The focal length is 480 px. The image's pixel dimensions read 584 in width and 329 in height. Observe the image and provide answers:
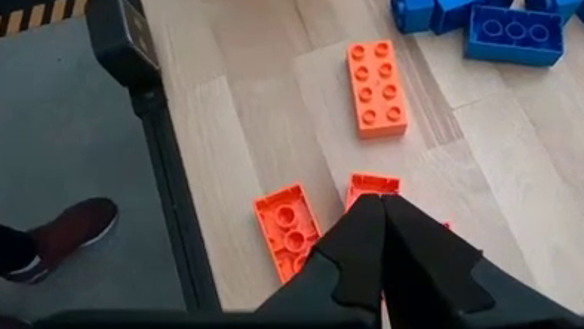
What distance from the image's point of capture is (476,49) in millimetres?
319

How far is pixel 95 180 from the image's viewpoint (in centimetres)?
122.4

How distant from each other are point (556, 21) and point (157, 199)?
1.02 metres

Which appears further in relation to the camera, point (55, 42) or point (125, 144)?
point (55, 42)

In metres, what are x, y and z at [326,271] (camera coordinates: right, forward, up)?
(0.005, 0.070, -0.015)

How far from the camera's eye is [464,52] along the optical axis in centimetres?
33.0

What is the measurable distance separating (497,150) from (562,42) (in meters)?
0.09

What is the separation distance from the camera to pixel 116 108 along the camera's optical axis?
1272mm

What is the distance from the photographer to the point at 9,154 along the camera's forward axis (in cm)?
127.5

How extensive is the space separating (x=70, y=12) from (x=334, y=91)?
1274 mm

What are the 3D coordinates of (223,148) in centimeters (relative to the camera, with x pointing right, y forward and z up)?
(-4.6, 33.6, 1.1)

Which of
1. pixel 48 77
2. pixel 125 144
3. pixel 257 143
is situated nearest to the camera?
pixel 257 143

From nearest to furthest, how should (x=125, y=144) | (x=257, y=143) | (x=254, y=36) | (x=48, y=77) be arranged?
(x=257, y=143) → (x=254, y=36) → (x=125, y=144) → (x=48, y=77)

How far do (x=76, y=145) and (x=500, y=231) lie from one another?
3.844 feet

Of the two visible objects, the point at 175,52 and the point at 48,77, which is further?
the point at 48,77

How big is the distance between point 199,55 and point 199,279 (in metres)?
0.16

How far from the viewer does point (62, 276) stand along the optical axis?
3.833ft

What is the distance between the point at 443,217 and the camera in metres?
0.30

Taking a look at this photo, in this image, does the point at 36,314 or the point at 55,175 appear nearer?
the point at 36,314

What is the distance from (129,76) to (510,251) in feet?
0.90

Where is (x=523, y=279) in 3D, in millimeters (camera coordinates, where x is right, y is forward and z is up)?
(142, 288, -70)

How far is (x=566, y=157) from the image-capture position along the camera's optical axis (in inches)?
12.01

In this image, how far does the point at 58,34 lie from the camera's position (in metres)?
1.36
